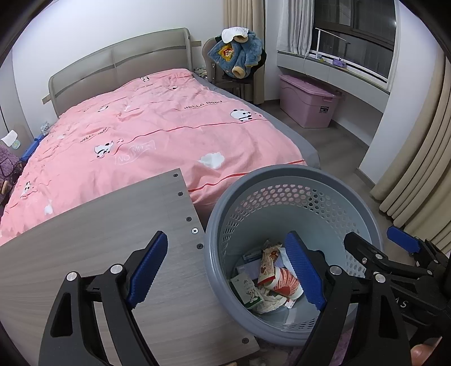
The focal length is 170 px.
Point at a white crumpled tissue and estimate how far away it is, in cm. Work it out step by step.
Pixel: (211, 160)
Opposite edges: (205, 154), (221, 164)
Span in the image = √((221 − 205)² + (164 − 154)²) = 19 px
Actual span ≈ 5.2 cm
Distance = focal length × actual span / span in the image = 170 × 5.2 / 19 = 46.5 cm
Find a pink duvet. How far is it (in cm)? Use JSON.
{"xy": [155, 132], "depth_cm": 48.7}
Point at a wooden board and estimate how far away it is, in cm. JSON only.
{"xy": [113, 239], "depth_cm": 21.7}
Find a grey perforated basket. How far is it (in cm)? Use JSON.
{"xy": [296, 172], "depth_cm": 27.1}
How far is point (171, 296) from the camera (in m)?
0.17
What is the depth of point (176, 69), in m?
1.49
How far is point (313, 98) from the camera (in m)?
1.35
